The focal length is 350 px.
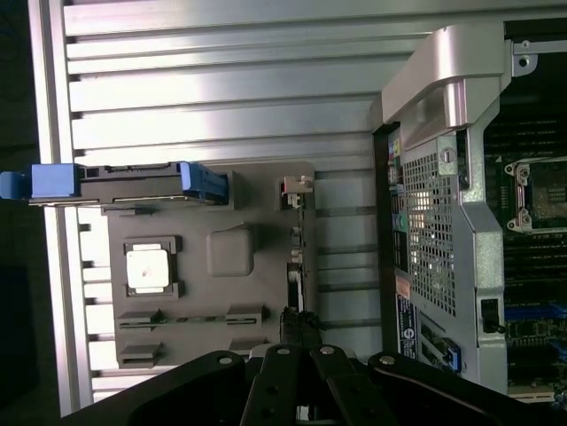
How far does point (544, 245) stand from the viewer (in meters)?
0.35

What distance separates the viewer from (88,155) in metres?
0.37

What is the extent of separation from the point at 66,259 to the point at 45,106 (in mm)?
166

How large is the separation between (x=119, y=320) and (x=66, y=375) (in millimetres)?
106

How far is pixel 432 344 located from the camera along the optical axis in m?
0.31

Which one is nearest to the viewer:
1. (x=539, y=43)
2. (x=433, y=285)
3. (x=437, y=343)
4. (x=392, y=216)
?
(x=539, y=43)

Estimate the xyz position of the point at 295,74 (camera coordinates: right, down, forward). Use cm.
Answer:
(1.3, -14.9, 36.4)

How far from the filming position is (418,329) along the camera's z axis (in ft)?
1.14

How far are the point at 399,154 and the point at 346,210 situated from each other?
0.08m

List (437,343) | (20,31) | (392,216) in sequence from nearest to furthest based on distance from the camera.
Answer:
(437,343)
(392,216)
(20,31)

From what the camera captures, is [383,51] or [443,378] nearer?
[443,378]

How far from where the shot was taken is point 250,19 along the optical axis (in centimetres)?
36.3

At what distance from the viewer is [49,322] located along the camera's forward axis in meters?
1.29

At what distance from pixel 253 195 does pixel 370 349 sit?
204 mm

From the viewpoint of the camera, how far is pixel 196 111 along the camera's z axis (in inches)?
14.50

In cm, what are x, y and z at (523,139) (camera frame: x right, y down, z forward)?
(23.9, -7.7, 34.3)

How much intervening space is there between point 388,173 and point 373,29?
153 mm

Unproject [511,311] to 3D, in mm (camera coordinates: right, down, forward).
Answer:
(231, 95, 348)

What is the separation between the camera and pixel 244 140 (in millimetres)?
368

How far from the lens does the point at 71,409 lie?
14.91 inches

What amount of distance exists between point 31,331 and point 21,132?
2.423 ft

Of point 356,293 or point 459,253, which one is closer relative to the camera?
point 459,253
